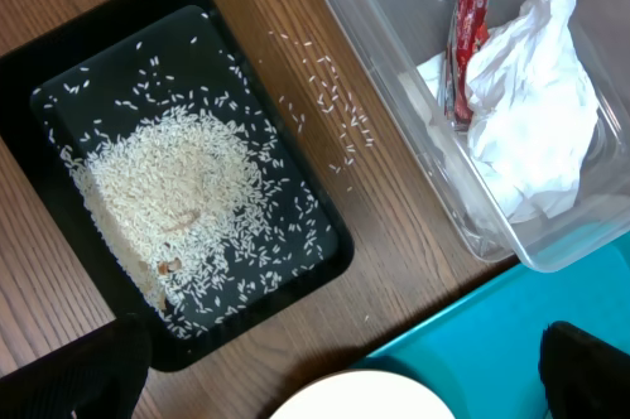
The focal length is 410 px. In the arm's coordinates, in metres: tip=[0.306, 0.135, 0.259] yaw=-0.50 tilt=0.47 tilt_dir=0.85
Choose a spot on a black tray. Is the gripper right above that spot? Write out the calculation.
Black tray: at (47, 61)
Going straight down, the gripper lands at: (312, 232)
Error right in the picture ≈ -0.211 m
Error up in the picture ≈ 0.136 m
Picture right, in the arm's axes = (cos(yaw), sin(yaw)) = (cos(-0.50), sin(-0.50)) = (0.878, -0.479)
Picture up, in the arm's axes = (-sin(yaw), cos(yaw)) = (0.479, 0.878)
Move = error right × picture right + error up × picture up = -0.211 × (0.878, -0.479) + 0.136 × (0.479, 0.878) = (-0.120, 0.220) m
New position = tip + move = (0.306, 0.135) + (-0.120, 0.220) = (0.186, 0.355) m
Distance to move = √((-0.120)² + 0.220²) = 0.251 m
Lined up (within 0.02 m)? 0.251 ≥ 0.02, so no
